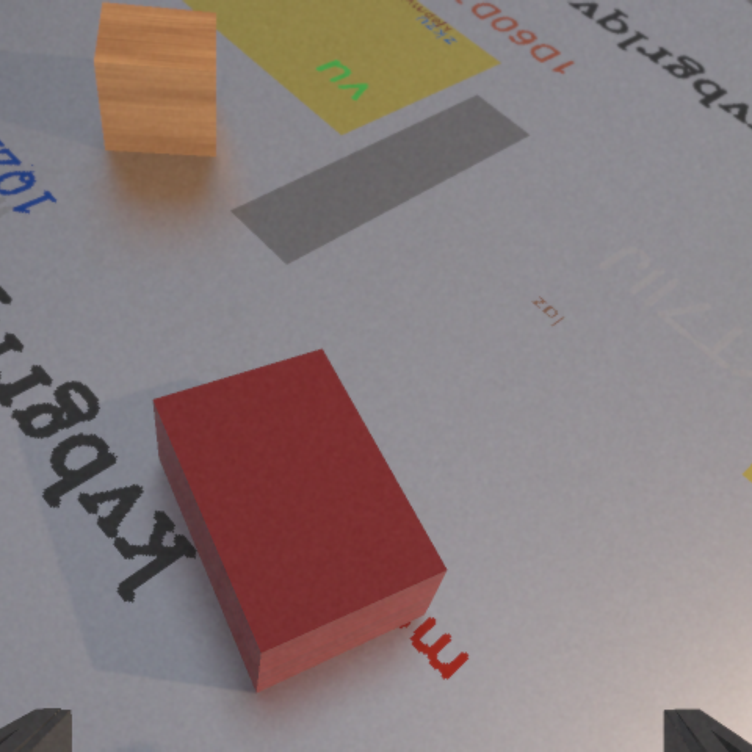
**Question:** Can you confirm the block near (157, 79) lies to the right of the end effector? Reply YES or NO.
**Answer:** NO

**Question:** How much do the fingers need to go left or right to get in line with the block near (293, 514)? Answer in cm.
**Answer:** left 2.1 cm

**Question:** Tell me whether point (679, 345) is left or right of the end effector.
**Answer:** right

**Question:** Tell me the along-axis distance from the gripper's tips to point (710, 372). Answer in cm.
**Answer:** roughly 14.7 cm

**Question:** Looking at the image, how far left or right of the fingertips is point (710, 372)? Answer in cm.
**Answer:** right 10.5 cm

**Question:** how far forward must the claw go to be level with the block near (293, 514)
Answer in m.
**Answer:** roughly 0.055 m

